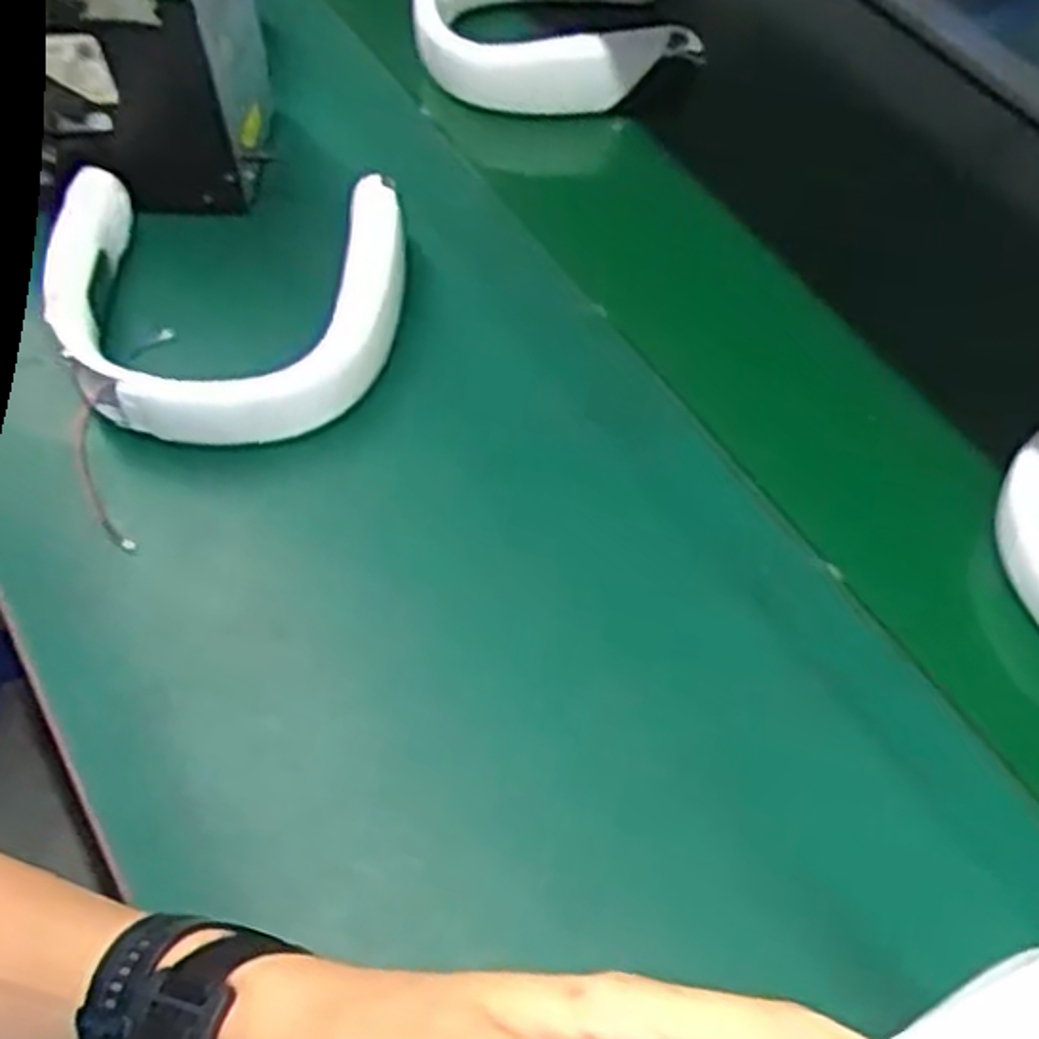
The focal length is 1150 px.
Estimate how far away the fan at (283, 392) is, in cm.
67.9
